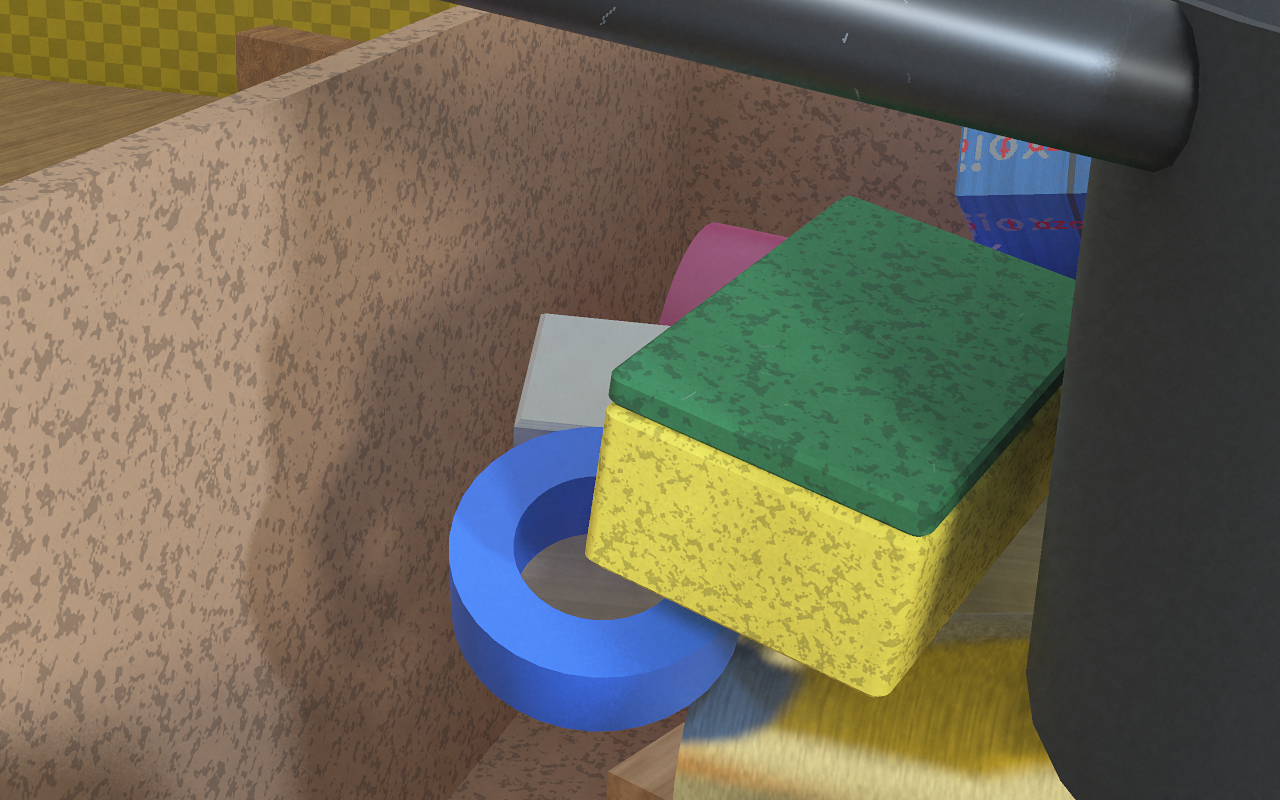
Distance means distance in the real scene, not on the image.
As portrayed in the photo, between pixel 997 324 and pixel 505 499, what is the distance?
96 millimetres

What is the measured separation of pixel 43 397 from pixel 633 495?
10.1cm

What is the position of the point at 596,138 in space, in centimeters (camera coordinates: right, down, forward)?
(-1.3, -7.5, 56.6)

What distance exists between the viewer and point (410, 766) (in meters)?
0.52

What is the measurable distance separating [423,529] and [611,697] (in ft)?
0.52

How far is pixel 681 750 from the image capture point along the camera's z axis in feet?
1.18

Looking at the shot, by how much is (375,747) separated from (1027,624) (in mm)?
196

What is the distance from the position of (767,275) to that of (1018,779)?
0.320ft

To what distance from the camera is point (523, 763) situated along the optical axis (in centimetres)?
56.6

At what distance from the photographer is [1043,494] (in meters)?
0.37

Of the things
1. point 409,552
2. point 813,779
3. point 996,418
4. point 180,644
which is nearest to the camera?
point 996,418

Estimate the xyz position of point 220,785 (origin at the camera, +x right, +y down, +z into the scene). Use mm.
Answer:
(-89, 82, 416)

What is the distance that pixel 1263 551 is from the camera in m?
0.24

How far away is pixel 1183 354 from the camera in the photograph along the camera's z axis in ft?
0.82

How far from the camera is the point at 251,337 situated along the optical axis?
39.5cm

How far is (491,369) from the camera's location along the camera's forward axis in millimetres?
521

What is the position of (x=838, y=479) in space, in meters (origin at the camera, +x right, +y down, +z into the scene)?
(0.030, 0.012, 0.300)

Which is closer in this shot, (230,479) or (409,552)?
(230,479)

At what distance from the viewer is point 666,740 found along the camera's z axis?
51.2cm

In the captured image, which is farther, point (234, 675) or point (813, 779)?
point (234, 675)

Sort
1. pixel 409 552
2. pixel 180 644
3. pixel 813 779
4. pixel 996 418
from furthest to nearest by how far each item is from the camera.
pixel 409 552 > pixel 180 644 > pixel 813 779 > pixel 996 418

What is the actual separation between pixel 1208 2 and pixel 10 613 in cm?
22.7
